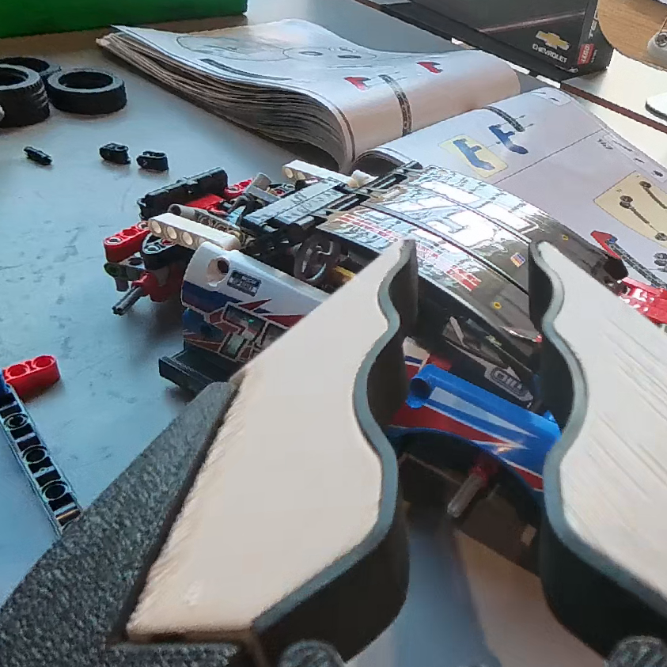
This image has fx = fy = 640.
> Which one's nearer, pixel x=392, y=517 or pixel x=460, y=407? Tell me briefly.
It looks like pixel x=392, y=517 is nearer.
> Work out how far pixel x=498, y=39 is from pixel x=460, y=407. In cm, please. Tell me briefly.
59.7 cm
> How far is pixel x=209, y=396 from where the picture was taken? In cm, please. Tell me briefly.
Depth: 9.8 cm.
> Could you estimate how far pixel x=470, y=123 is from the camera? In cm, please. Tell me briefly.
Roughly 39.2 cm.
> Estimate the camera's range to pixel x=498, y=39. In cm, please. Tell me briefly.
The depth is 65.5 cm.
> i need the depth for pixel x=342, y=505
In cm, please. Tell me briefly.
Around 7.7 cm.
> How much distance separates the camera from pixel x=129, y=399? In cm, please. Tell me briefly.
Approximately 25.5 cm.
